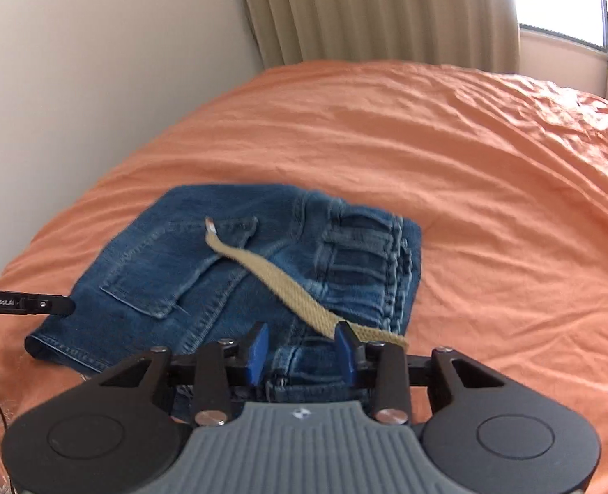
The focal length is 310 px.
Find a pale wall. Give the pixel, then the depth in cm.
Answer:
(80, 81), 76.2 cm

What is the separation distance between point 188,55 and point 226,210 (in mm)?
1299

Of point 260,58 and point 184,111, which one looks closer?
point 184,111

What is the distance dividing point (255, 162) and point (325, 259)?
249 mm

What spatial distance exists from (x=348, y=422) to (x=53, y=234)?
59.4cm

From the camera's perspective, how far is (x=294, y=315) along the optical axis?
0.641 feet

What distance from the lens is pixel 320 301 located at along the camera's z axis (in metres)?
0.199

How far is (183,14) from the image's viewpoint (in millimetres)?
1057

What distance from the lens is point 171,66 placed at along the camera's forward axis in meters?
1.103

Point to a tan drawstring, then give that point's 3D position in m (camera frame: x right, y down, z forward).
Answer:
(274,275), at (-0.021, 0.020, 0.213)

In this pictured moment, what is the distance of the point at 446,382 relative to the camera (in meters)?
0.068

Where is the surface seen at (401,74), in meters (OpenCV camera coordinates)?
(0.253, -0.449, 0.678)

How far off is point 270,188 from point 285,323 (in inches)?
6.70

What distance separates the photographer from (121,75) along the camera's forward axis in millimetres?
907

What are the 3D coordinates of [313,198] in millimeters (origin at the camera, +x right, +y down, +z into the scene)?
(9, -44, 281)

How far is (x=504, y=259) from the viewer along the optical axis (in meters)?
0.237

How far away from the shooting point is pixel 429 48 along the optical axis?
1.161 m

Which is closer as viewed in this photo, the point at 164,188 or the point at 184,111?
the point at 164,188

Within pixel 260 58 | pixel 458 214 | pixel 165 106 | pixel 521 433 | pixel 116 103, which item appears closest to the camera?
pixel 521 433
